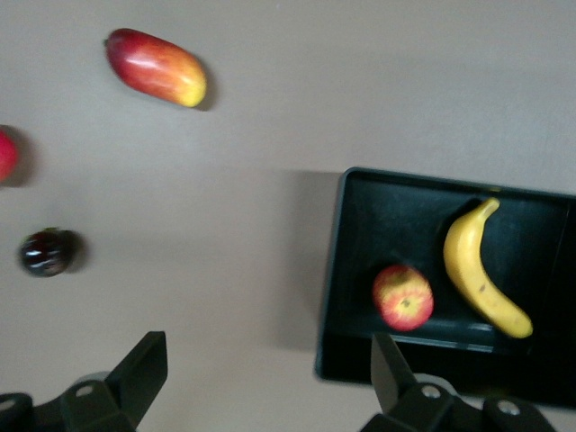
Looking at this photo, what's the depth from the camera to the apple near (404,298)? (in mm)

The camera is 406 millimetres from the apple near (404,298).

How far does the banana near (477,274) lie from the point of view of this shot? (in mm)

Depth: 430 millimetres.

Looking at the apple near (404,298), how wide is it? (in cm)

About 6.8 centimetres across.

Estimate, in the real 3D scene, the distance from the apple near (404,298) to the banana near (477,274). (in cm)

Best guess: 10.5 centimetres.

